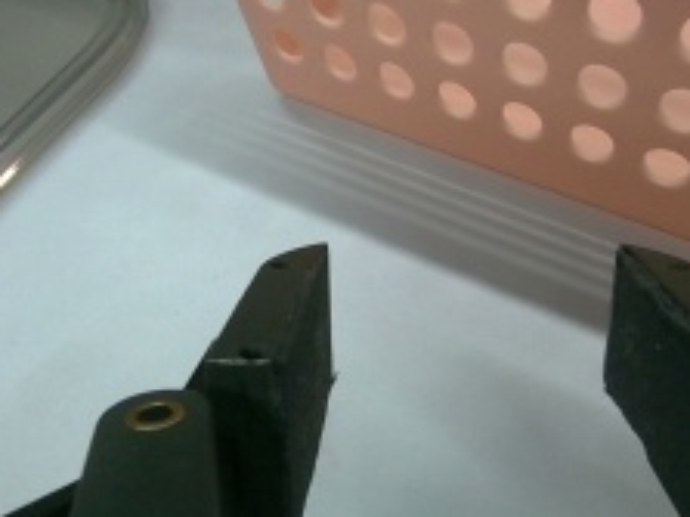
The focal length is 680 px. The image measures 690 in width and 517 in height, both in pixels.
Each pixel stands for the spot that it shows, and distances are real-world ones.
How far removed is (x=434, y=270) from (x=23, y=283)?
0.096 meters

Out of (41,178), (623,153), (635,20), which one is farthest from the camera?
(41,178)

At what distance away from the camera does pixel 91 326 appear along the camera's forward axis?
15.4 cm

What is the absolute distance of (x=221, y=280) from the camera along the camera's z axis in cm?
15.4

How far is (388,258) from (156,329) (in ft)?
0.172

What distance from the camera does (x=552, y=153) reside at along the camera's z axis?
13.7 cm

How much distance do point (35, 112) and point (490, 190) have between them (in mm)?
126

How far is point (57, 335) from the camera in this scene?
15.4cm

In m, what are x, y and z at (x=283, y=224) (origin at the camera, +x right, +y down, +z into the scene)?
(-0.014, -0.008, 0.160)

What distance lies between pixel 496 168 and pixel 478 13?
0.043 metres

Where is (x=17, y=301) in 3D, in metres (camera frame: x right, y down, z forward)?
(-0.074, 0.010, 0.161)

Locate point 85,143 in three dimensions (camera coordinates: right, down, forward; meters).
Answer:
(-0.068, -0.031, 0.186)

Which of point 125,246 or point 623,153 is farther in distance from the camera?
point 125,246

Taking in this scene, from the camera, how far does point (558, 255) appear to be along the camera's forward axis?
0.467 feet

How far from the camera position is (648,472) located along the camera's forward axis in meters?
0.115

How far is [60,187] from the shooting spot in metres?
0.179

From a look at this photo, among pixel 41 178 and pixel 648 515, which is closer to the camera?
pixel 648 515

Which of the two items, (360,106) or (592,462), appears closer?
(592,462)

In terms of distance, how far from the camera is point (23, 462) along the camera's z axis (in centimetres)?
13.9

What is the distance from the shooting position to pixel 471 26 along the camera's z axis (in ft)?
0.399

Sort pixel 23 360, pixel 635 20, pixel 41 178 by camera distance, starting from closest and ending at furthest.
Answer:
1. pixel 635 20
2. pixel 23 360
3. pixel 41 178

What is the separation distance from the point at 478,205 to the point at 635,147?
0.040 meters

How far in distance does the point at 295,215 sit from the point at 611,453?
0.087 m
